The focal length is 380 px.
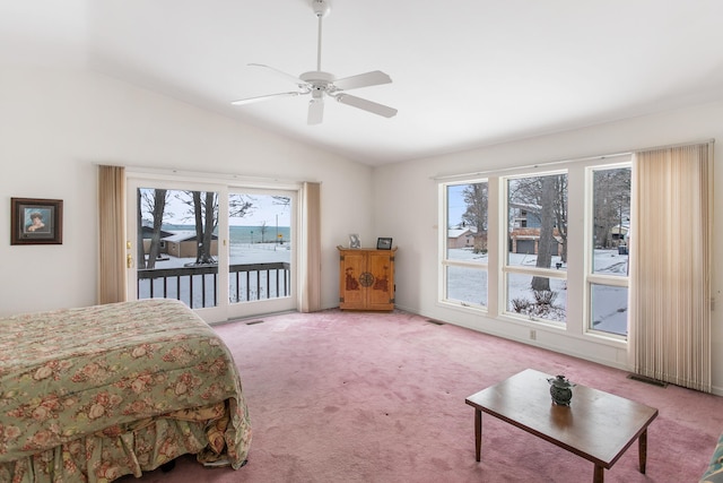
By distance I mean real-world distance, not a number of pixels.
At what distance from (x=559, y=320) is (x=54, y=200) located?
17.6 ft

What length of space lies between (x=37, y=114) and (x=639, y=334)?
5.96 m

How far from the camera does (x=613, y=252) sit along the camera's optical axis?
3.59 meters

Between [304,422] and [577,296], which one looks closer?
[304,422]

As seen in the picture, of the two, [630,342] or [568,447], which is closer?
[568,447]

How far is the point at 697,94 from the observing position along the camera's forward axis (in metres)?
2.86

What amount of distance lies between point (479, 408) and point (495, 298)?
2670 mm

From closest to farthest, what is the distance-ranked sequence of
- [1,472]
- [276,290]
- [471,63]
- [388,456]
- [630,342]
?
[1,472], [388,456], [471,63], [630,342], [276,290]

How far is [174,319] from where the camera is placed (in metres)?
2.43

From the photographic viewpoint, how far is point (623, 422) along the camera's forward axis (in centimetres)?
183

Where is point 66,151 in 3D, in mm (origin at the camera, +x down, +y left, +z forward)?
(-915, 2992, 3799)

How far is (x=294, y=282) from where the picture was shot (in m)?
5.61

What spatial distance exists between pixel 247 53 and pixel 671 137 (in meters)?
3.59

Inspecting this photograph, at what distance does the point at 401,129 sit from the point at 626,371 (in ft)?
10.7

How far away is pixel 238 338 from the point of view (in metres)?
4.25

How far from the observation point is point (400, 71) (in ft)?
10.1

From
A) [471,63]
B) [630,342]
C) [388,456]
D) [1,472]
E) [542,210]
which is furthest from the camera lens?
[542,210]

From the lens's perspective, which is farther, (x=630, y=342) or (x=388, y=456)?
(x=630, y=342)

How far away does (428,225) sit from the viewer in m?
5.29

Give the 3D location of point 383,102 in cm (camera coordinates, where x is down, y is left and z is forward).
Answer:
(-134, -21, 363)

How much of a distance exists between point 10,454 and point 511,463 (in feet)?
7.87

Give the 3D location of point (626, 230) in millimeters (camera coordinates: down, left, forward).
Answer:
(-106, -2484, 3518)

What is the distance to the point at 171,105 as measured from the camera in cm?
437
